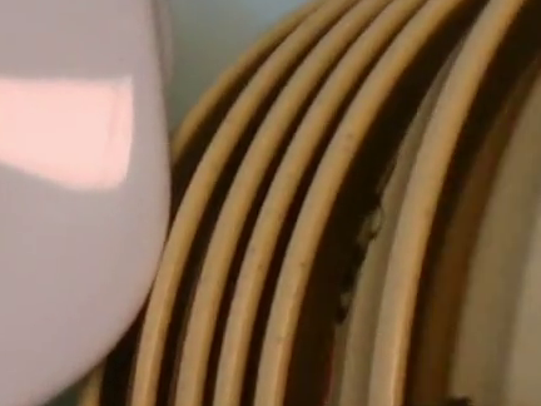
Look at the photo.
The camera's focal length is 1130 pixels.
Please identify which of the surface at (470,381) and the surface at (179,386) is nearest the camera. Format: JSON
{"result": "surface at (470,381)"}
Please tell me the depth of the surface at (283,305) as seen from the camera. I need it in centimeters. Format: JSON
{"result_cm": 16.3}
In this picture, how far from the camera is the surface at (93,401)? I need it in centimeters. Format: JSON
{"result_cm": 18.8}
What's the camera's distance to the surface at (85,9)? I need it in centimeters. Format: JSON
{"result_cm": 17.9}
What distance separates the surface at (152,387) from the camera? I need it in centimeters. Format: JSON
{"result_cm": 17.9}
